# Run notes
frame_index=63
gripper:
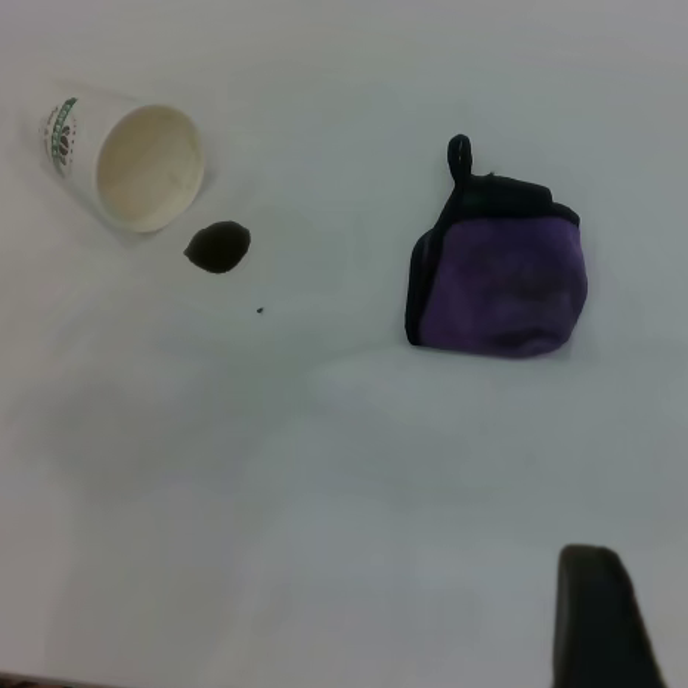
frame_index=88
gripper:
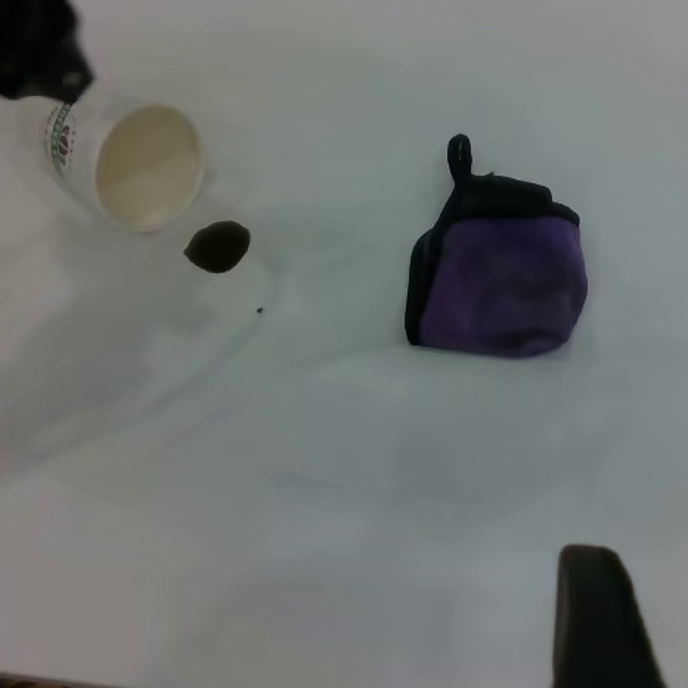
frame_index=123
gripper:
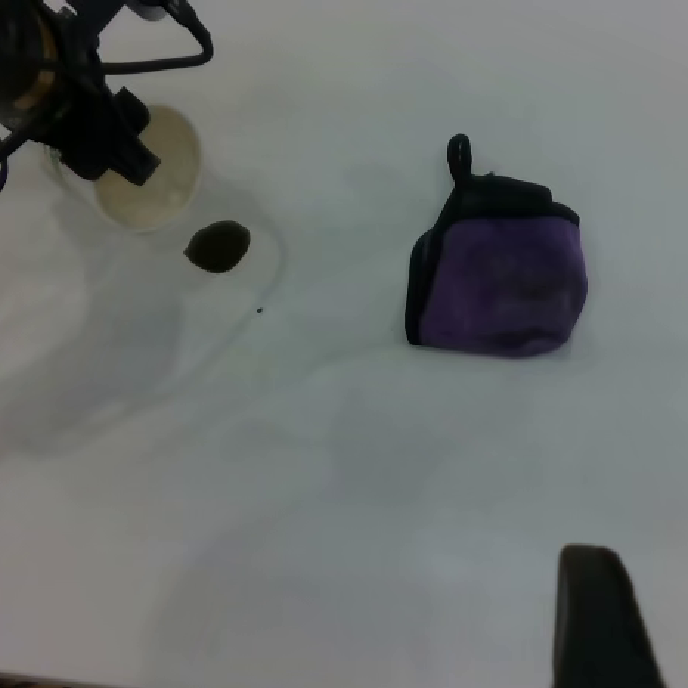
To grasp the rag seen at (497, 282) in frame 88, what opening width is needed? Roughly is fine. I'd say 114 millimetres.
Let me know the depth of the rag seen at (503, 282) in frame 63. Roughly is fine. Roughly 560 millimetres from the viewpoint.
